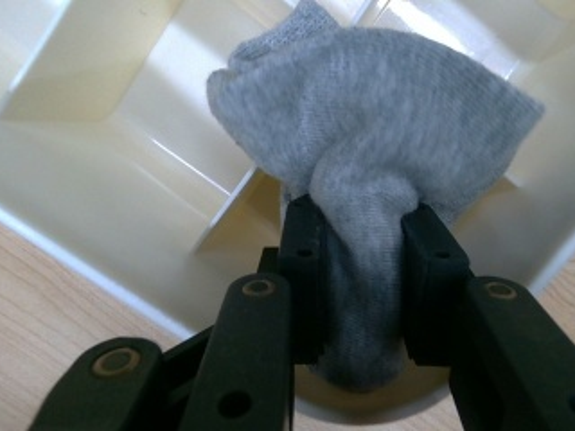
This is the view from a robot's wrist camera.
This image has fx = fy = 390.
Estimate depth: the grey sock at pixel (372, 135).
3 inches
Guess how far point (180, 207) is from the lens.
5 inches
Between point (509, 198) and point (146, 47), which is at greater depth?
point (146, 47)
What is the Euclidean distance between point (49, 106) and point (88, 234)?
2 inches
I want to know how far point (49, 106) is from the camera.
5 inches
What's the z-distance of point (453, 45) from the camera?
5 inches
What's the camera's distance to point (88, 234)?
3 inches
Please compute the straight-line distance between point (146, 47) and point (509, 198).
5 inches
